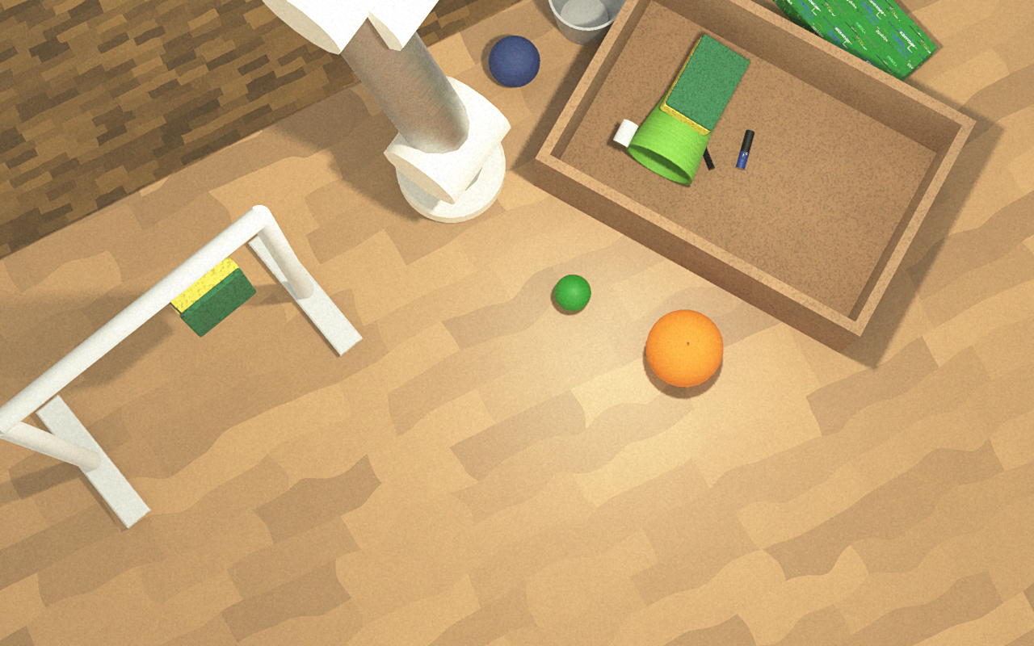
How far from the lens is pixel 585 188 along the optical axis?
1934mm

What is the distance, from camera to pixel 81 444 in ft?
6.520

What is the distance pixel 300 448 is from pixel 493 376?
220mm

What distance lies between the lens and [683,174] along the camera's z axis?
202.5cm

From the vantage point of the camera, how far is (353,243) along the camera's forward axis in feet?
6.677

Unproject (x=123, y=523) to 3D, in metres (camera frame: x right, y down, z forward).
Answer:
(-0.417, 0.213, 1.976)

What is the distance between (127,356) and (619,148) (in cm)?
58.2

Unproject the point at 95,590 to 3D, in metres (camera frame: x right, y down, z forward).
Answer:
(-0.447, 0.284, 1.975)

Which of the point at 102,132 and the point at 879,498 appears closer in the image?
the point at 879,498

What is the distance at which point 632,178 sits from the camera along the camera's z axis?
6.709ft

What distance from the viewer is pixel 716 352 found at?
1.955 m

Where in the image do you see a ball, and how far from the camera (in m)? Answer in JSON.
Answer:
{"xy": [573, 292], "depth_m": 1.987}

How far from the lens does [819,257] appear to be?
2.032 metres

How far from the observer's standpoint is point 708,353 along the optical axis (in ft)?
6.386

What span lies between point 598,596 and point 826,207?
49.1 centimetres

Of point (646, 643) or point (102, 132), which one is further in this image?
point (102, 132)

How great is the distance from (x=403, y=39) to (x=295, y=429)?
1.746 feet
